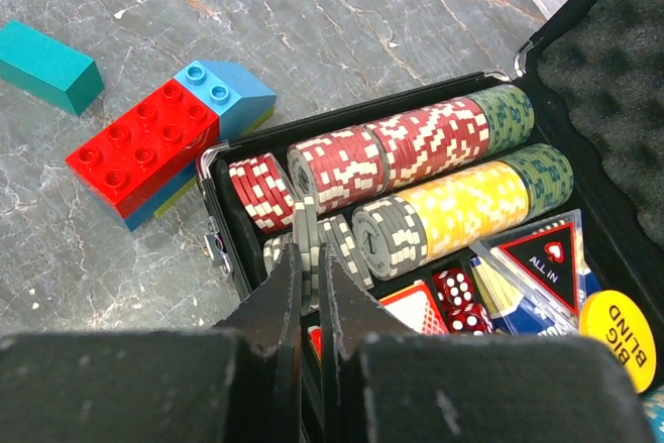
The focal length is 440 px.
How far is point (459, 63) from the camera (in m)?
0.323
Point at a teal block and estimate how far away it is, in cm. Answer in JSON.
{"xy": [34, 62], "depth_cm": 22.7}
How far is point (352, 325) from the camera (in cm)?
8.0
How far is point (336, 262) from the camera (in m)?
0.120
